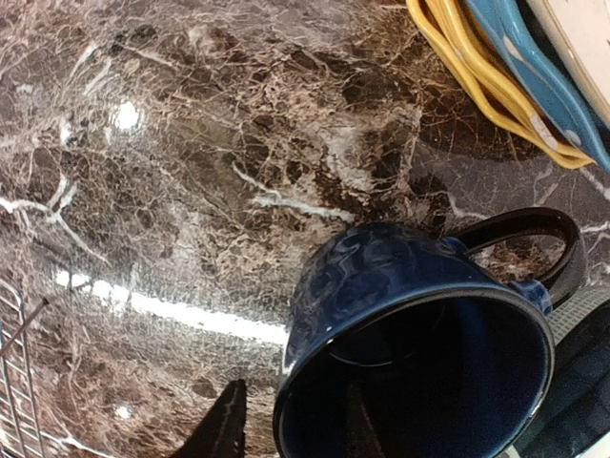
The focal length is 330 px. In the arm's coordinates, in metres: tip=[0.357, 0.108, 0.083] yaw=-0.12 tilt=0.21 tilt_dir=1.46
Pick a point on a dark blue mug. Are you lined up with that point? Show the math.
Dark blue mug: pixel (417, 357)
Going straight down, the gripper lands at: (297, 395)
Offset right in the picture: about 0.061 m
Offset up in the picture: about -0.028 m (measured parallel to the ground, though from here the point appears above the landing spot)
Picture right, in the arm's axes = (cos(yaw), sin(yaw)) = (cos(-0.12), sin(-0.12)) = (0.993, -0.120)
Picture up, in the arm's axes = (-sin(yaw), cos(yaw)) = (0.120, 0.993)
Move = offset right * picture right + offset up * picture up = 0.061 * (0.993, -0.120) + (-0.028) * (0.120, 0.993) = (0.057, -0.035) m
Target = tip + move = (0.357, 0.108) + (0.057, -0.035) = (0.414, 0.073) m
Length of the move = sqrt(0.057^2 + (-0.035)^2) = 0.067 m
Lined up (within 0.02 m)? 0.067 >= 0.02, so no
